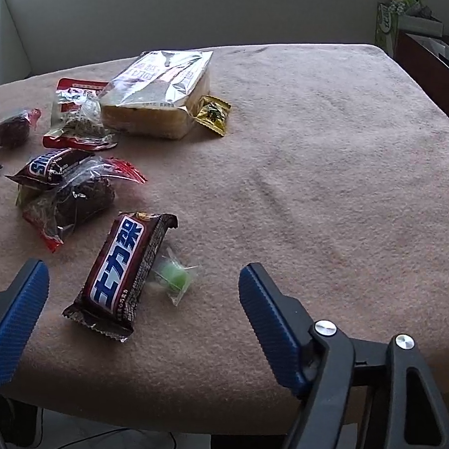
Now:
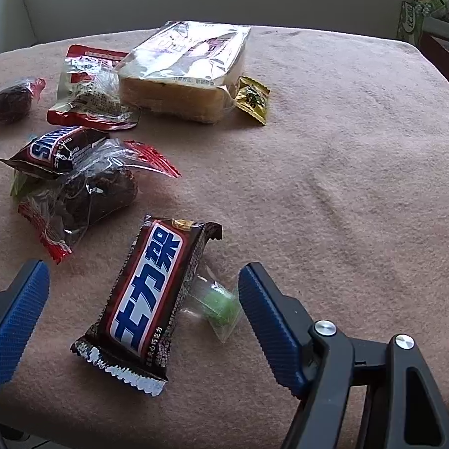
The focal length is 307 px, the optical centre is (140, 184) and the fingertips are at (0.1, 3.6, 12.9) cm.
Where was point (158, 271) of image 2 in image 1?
[125, 250]
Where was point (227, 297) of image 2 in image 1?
[178, 269]
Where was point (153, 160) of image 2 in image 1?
[125, 170]
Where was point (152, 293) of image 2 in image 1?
[121, 266]
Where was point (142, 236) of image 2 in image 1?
[114, 227]
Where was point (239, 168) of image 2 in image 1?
[197, 172]
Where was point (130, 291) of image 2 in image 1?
[105, 266]
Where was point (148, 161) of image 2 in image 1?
[121, 172]
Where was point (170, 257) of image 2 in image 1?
[134, 240]
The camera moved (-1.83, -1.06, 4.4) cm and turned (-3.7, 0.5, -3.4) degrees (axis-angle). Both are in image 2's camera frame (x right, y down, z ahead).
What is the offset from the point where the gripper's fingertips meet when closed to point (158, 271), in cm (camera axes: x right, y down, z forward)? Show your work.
Same point in image 1: (125, 250)
Lens distortion: small
With the camera's turn undone = (125, 250) rotated by (3.7, -0.5, 3.4) degrees = (119, 228)
Disparity in y = 228 − 271 = -43 px
Pixels from centre = 228 − 184 = 44 px
Depth = (focal length × move down − pixels from centre × move ahead) / disparity = (307 × (-1.06) − 44 × 4.4) / (-43) = (-325.42 − 193.6) / (-43) = -519.02 / (-43) = 12.1 cm
Right of the camera = (x − centre x) × depth / focal length = (158 − 140) × 12.1 / 307 = 0.7 cm
Down from the camera = (y − centre y) × depth / focal length = (271 − 184) × 12.1 / 307 = 3.4 cm
From the fingertips = (right, down, depth) − fingertips = (0.7, 3.4, 12.1) − (0.1, 3.6, 12.9) = (0.6, -0.2, -0.8) cm
Would the fingertips close on that exact spot? yes
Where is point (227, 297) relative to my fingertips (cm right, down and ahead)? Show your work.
Same point in image 1: (178, 269)
Lens distortion: too large to triangulate
Estimated depth ≈ 11.4 cm
Right of the camera ≈ 3.5 cm
Down from the camera ≈ 4.6 cm
From the fingertips = (right, down, depth) − fingertips = (3.5, 4.6, 11.4) − (0.1, 3.6, 12.9) = (3.4, 1.0, -1.5) cm
Would the fingertips close on that exact spot? maybe
